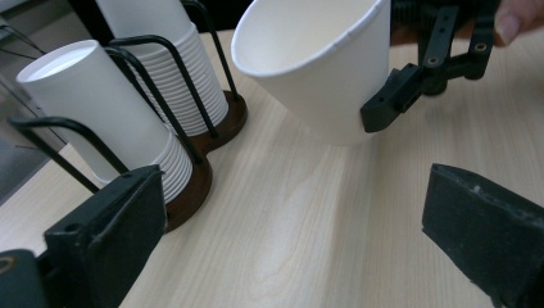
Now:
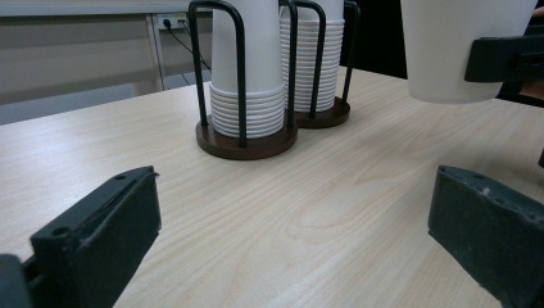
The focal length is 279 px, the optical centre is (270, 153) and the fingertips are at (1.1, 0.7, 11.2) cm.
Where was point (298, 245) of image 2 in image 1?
[265, 307]
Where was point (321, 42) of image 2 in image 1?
[182, 65]
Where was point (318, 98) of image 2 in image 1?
[210, 113]
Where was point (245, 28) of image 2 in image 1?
[94, 129]
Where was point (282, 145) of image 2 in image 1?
[203, 191]
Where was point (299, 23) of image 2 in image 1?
[145, 62]
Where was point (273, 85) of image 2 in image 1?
[161, 144]
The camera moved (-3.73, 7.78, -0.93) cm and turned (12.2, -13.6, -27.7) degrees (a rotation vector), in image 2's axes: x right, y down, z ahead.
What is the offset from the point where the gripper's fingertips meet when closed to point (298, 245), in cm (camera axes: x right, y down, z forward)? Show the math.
Same point in image 1: (265, 307)
Lens distortion: small
With the camera's turn undone = (265, 307) rotated by (-12.2, 13.6, 27.7) degrees = (236, 385)
Disparity in y = 385 - 245 = 140 px
Pixels from centre = 385 - 153 = 232 px
Depth = (focal length · move down - pixels from centre · move ahead) / disparity = (279 · 7.78 - 232 · (-0.93)) / 140 = (2170.62 - (-215.76)) / 140 = 2386.38 / 140 = 17.0 cm
Right of the camera = (x - centre x) · depth / focal length = (298 - 270) · 17.0 / 279 = 1.7 cm
Down from the camera = (y - centre y) · depth / focal length = (245 - 153) · 17.0 / 279 = 5.6 cm
From the fingertips = (right, down, depth) - fingertips = (1.7, 5.6, 17.0) - (1.1, 0.7, 11.2) = (0.6, 4.9, 5.8) cm
Is that point where the fingertips would close? no
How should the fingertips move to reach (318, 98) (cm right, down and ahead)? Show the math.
Same point in image 1: (210, 113)
Lens distortion: small
With the camera's turn undone = (210, 113) rotated by (-12.2, 13.6, 27.7) degrees = (286, 164)
Disparity in y = 164 - 98 = 66 px
Pixels from centre = 164 - 153 = 11 px
Depth = (focal length · move down - pixels from centre · move ahead) / disparity = (279 · 7.78 - 11 · (-0.93)) / 66 = (2170.62 - (-10.23)) / 66 = 2180.85 / 66 = 33.0 cm
Right of the camera = (x - centre x) · depth / focal length = (318 - 270) · 33.0 / 279 = 5.7 cm
Down from the camera = (y - centre y) · depth / focal length = (98 - 153) · 33.0 / 279 = -6.5 cm
From the fingertips = (right, down, depth) - fingertips = (5.7, -6.5, 33.0) - (1.1, 0.7, 11.2) = (4.6, -7.2, 21.8) cm
Is that point where the fingertips would close? no
